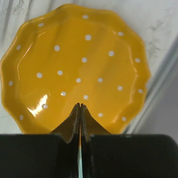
The segment joining the spot at (0, 112) and the orange plate seen at (75, 62) has a length of 5.2 in.
The spot at (15, 101) lies at roughly 7.4 in from the camera.
In camera coordinates, the orange plate seen at (75, 62) has a depth of 7.5 in.
The straight-line distance between the spot at (32, 120) and the spot at (109, 72) is 5.1 in.
In the real scene, the spot at (38, 18) and the spot at (81, 41) are separated by 2.2 in, point to point.
In camera coordinates, the spot at (0, 112) has a depth of 8.0 in.
